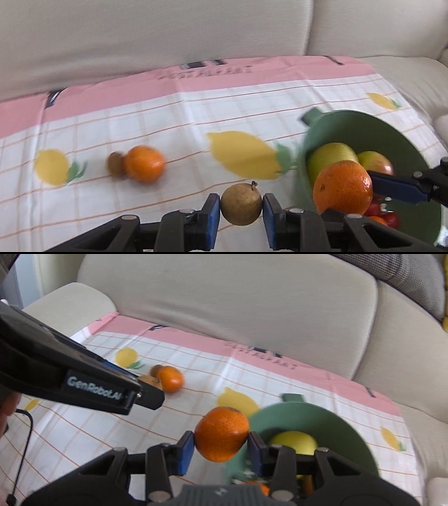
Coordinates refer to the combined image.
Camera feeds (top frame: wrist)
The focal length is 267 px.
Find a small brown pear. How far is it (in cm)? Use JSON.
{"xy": [242, 203], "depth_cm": 14.2}
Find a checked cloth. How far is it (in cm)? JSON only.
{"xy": [158, 120], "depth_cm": 35.6}
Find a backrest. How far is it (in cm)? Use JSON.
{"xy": [135, 5], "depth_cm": 39.9}
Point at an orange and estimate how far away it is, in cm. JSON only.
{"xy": [343, 191], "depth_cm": 16.7}
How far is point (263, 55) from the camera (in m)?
0.559
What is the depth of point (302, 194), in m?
0.241
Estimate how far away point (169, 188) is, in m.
0.293
